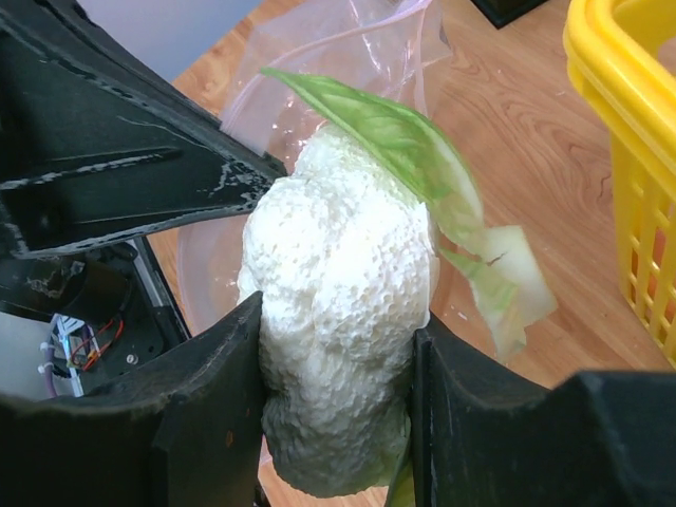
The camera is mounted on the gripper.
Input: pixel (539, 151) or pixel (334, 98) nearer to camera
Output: pixel (334, 98)
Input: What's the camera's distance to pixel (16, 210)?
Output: about 132mm
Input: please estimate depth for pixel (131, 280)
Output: about 503mm
